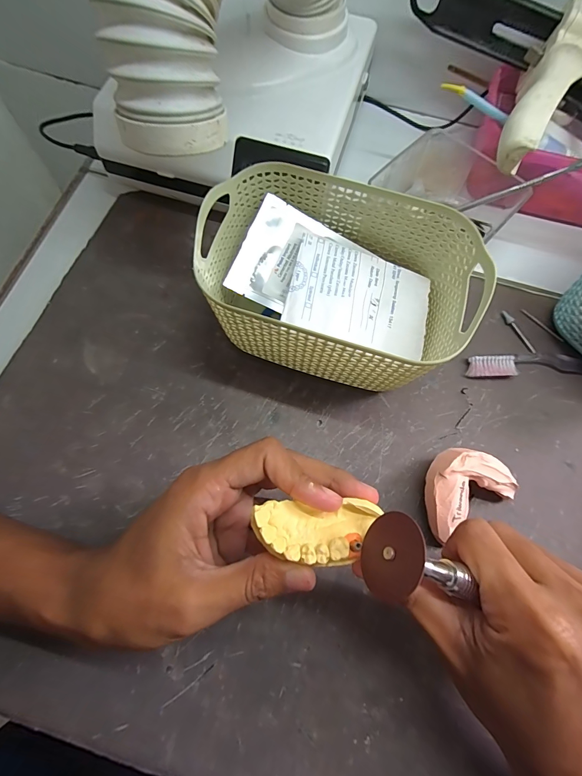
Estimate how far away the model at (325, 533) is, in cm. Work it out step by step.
Edge pixels: (251, 516), (383, 513)
True size parallel to the image plane ~ 6.3 cm
Apparent size = sqrt((383 - 251)**2 + (516 - 513)**2) = 132 px
Focal length ~ 330 px
Depth = focal length * true size / apparent size = 330 * 6.3 / 132 = 15.8 cm
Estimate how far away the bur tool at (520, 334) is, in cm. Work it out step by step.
Edge pixels: (501, 311), (536, 353)
True size parallel to the image plane ~ 4.6 cm
Apparent size = sqrt((536 - 501)**2 + (353 - 311)**2) = 55 px
Depth = focal length * true size / apparent size = 330 * 4.6 / 55 = 27.6 cm
